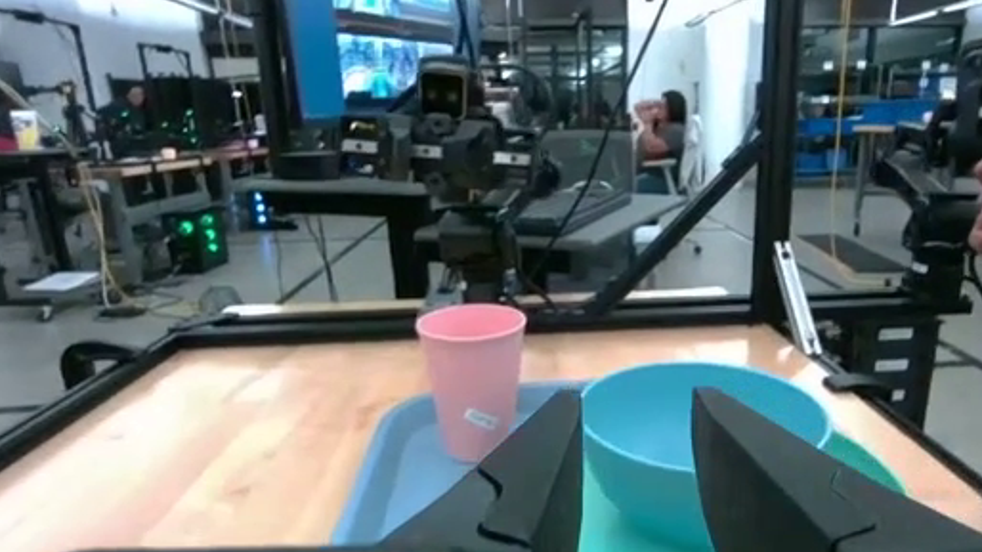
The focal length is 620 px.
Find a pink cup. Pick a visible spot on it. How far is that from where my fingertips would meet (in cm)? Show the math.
Where the fingertips would meet: pixel (631, 409), depth ~ 11.0 cm
Pink cup: pixel (478, 392), depth ~ 45.2 cm
Ahead = object depth - fingertip depth = 45.2 - 11.0 = 34.2 cm
Right of the fingertips ~ -8.0 cm
Down from the fingertips ~ 4.7 cm
Straight-line distance = sqrt(ahead**2 + right**2 + down**2) = sqrt(34.2**2 + (-8.0)**2 + 4.7**2) = 35.4 cm
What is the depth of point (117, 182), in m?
4.034
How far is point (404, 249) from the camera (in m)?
1.204
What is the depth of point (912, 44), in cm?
487.9
